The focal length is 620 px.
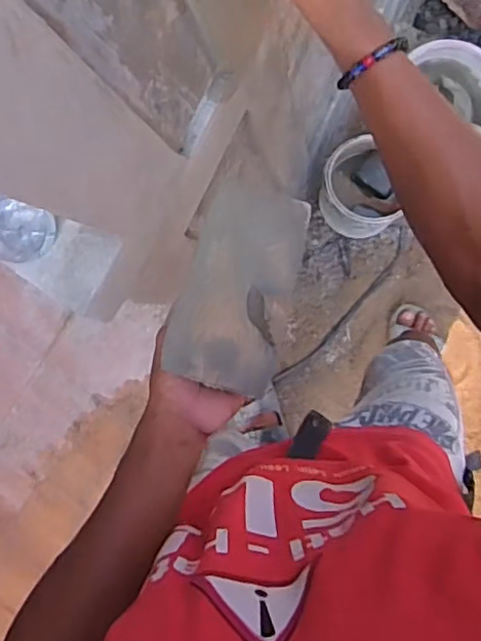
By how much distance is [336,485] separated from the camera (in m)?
0.474

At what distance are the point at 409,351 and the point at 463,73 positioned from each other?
722 mm

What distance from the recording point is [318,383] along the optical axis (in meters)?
1.328

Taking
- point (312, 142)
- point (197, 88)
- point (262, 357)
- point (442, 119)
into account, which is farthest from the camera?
point (312, 142)

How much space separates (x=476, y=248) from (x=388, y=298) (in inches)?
35.72

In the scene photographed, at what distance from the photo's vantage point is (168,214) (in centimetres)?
63.8

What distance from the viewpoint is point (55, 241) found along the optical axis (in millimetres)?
582

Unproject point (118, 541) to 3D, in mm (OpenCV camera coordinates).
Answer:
(-90, 158, 467)

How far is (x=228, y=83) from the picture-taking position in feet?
2.052

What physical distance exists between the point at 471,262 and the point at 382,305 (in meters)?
0.904

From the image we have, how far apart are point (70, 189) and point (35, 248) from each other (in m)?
0.163

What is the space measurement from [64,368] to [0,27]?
3.881ft

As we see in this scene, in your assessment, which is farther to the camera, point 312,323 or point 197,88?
point 312,323

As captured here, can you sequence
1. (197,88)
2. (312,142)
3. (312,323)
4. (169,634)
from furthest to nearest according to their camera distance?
(312,323) > (312,142) > (197,88) > (169,634)

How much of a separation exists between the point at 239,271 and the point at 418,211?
140 millimetres

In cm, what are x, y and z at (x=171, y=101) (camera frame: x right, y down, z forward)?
(-6.4, -20.6, 55.2)

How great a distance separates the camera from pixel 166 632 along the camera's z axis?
0.999 feet

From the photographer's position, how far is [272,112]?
0.843 meters

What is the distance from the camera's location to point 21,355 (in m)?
1.409

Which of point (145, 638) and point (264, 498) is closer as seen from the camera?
point (145, 638)

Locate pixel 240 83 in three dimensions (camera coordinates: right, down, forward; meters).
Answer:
(0.000, -0.261, 0.651)

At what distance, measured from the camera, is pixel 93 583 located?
0.456 metres

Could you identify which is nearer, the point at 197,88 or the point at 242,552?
the point at 242,552
